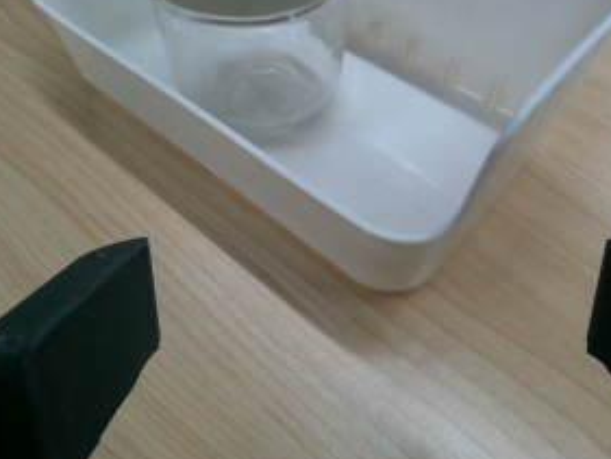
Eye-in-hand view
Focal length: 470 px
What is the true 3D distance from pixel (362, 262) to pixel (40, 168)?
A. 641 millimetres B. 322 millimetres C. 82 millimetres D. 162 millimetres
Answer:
D.
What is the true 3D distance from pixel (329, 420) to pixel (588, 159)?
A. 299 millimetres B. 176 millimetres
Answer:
B.
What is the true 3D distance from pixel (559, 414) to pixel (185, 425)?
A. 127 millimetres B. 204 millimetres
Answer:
A.
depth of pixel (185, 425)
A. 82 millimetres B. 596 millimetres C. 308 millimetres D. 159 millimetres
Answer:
D.
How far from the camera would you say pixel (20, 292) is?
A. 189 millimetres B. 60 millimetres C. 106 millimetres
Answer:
A.
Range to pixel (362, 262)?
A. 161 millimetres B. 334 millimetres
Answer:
A.
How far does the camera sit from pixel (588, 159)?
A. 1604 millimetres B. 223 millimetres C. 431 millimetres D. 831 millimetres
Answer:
B.
